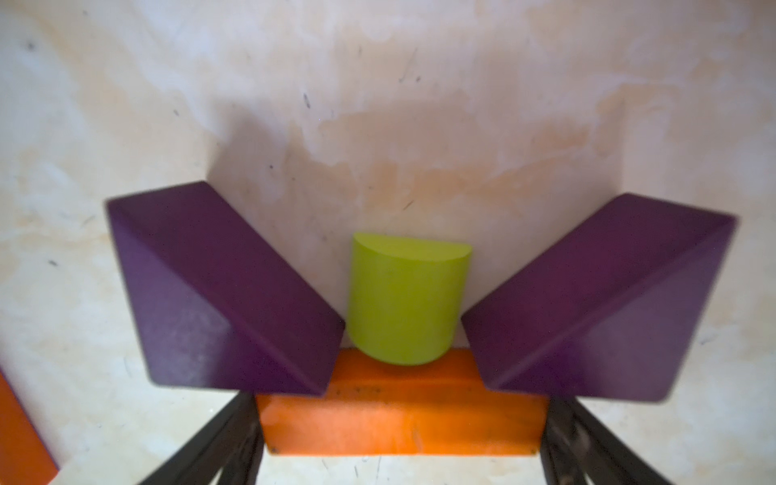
[INFO] claw tip to the lime-green half-round wooden stub distance (inches): 1.8
[INFO] the orange wooden bar horizontal offset from tool tip (inches): right by 0.1
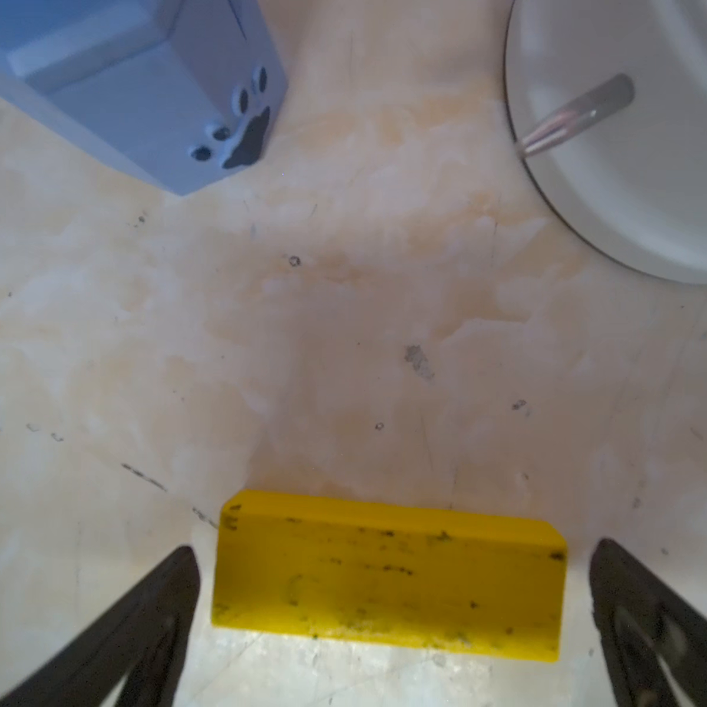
[INFO] claw tip to the yellow bar near [387, 582] distance (inches): 0.4
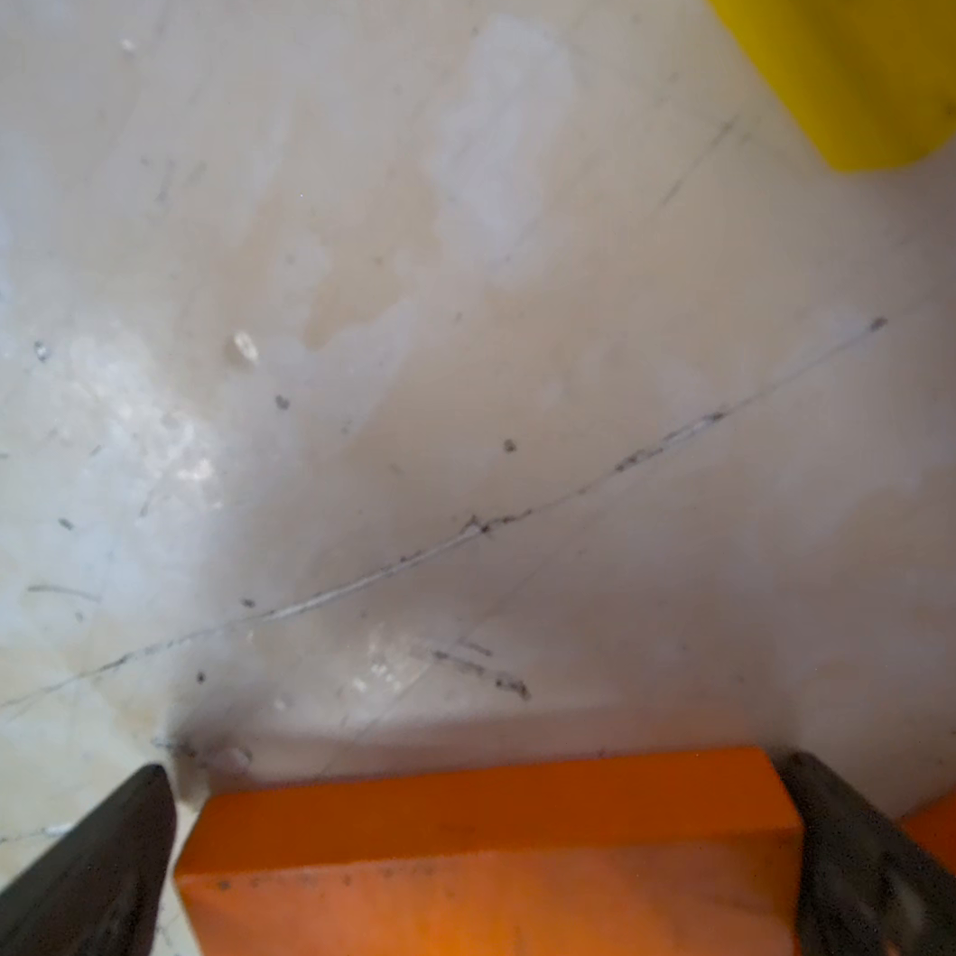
[INFO] claw tip to the orange bar near [487, 877] distance (inches): 0.5
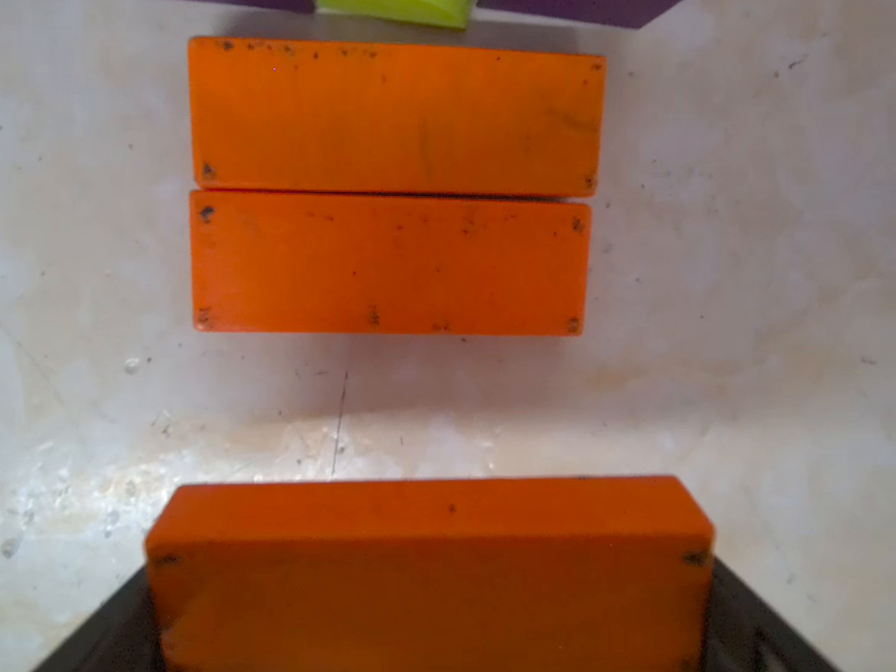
[INFO] claw tip to the orange bar distance (inches): 0.6
